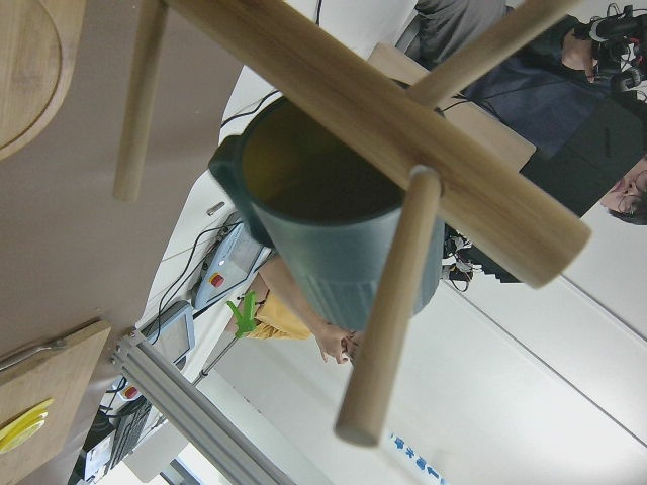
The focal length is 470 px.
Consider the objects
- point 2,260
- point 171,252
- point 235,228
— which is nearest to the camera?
point 2,260

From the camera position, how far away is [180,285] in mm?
1017

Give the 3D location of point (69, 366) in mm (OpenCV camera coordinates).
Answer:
(-313, 149, 576)

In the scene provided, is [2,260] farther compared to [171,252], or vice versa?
[171,252]

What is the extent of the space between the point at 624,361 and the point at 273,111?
104.88 inches

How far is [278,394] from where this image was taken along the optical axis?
2.746m

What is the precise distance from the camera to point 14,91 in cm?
28.4

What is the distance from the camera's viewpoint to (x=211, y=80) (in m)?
0.447

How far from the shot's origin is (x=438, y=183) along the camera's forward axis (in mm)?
135

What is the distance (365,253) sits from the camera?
0.566 ft

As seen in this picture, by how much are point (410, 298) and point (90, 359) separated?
61.2cm

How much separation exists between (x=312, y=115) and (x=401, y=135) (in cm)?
3.2

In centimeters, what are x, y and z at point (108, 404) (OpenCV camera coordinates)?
(-48.1, 35.6, 104.8)

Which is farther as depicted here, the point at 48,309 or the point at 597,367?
the point at 597,367

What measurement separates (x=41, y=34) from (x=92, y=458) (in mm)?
1151

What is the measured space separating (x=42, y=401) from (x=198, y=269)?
49.2 centimetres

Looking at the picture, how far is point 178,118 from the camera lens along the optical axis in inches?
17.50

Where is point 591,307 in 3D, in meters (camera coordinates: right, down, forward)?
(1.313, 0.306, 2.301)

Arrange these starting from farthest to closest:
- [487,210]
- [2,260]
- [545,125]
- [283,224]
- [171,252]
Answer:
1. [545,125]
2. [171,252]
3. [2,260]
4. [283,224]
5. [487,210]

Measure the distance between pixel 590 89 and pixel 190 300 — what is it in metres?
1.149

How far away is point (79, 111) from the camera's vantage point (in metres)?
0.344

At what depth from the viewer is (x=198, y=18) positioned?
0.157 m
